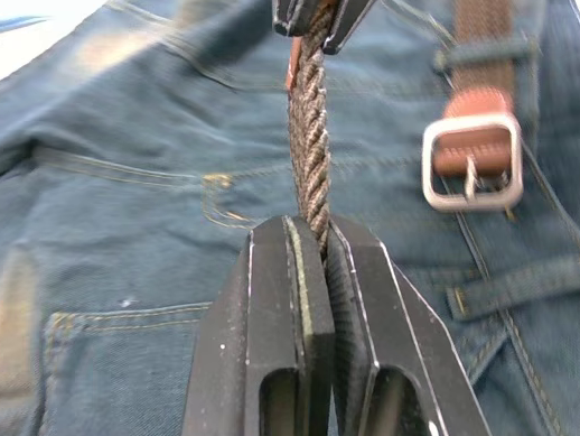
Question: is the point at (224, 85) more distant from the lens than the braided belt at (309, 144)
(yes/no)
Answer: yes

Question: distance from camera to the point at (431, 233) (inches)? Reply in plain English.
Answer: Roughly 9.0 in.

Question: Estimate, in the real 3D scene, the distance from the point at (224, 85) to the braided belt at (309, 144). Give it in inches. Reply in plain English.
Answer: Somewhere around 9.8 in.

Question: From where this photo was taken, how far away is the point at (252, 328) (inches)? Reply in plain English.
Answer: The camera is 2.4 in from the point at (252, 328).

